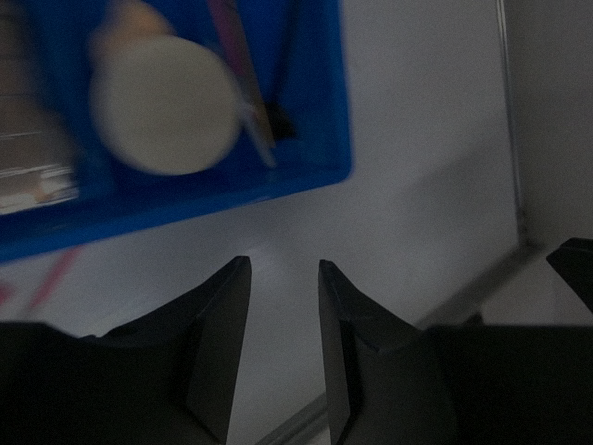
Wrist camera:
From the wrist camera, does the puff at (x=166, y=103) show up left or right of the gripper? left
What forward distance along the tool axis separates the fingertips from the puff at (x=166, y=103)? 13 cm
